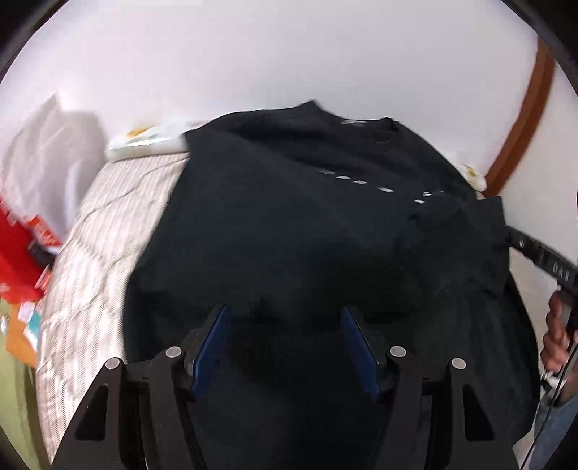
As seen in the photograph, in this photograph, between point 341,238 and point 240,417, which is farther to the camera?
point 341,238

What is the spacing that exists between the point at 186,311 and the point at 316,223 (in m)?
0.149

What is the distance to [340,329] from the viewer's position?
6.32 inches

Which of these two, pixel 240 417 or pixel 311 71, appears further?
pixel 311 71

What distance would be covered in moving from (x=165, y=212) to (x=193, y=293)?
9.3 cm

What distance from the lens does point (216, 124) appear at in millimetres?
258

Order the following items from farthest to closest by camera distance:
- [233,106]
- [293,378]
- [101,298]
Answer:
1. [233,106]
2. [101,298]
3. [293,378]

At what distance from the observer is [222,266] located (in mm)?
172

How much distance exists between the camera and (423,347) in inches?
6.07

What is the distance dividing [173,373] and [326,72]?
1.316 ft

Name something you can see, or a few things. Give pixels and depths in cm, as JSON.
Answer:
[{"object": "pale striped cover", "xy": [94, 260], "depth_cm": 17.3}, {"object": "black T-shirt", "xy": [289, 224], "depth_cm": 21.8}]

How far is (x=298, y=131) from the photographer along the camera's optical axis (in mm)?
288

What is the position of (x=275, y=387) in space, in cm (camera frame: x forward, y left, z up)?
(12.9, 0.6, -9.3)

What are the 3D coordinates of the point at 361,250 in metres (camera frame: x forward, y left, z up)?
(0.212, -0.077, -0.002)

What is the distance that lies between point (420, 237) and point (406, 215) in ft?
0.124

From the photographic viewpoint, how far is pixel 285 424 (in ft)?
0.367

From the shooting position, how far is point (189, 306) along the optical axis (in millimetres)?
151

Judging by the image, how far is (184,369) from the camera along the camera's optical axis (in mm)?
68
